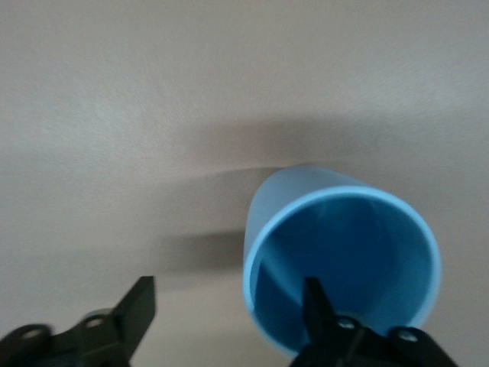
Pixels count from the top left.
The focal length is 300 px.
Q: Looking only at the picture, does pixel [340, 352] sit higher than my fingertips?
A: No.
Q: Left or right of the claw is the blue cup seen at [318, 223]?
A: To line up with the blue cup, the gripper must shift right.
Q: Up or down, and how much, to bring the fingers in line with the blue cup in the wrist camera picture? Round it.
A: The up/down move of the end effector in its own frame that lines it up with the blue cup is 0.03m up.
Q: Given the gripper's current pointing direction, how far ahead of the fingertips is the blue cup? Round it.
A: Counting only the direction the gripper points, the blue cup is ahead of the jaw tips by 0.06m.
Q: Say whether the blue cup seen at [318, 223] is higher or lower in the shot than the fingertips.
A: In the shot, the blue cup seen at [318, 223] appears higher than the fingertips.
